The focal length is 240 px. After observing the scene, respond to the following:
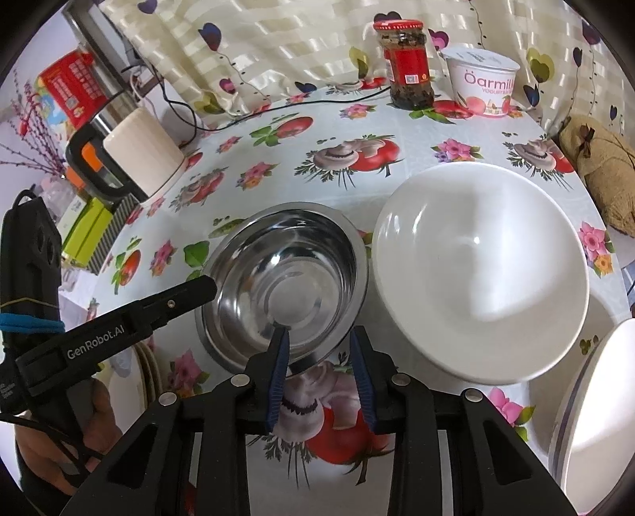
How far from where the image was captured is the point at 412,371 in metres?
0.135

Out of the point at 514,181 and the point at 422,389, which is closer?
the point at 422,389

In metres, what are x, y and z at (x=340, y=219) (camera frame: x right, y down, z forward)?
(0.016, -0.034, 0.159)

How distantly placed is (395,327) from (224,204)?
249 millimetres

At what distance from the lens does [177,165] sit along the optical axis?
0.399 meters

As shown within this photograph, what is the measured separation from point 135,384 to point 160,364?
39 millimetres

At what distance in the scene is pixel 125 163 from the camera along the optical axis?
0.315 m

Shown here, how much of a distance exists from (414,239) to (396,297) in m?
0.034

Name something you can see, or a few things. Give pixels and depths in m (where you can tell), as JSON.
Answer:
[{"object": "red-lidded jar", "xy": [409, 68]}, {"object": "burlap bag", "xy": [603, 175]}, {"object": "kettle", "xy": [139, 159], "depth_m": 0.329}, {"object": "steel bowl", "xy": [286, 278], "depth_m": 0.200}, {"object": "yogurt tub", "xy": [482, 83]}]

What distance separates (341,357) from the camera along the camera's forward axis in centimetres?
15.5

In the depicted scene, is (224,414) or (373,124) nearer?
(224,414)

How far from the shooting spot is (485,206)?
107mm

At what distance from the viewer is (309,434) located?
136mm

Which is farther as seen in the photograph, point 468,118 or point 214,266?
point 468,118

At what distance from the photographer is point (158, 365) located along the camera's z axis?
204 millimetres

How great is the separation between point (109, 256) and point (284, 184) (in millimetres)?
426

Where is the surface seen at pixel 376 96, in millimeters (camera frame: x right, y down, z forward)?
(99, -286, 320)

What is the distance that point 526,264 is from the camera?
9.9 centimetres
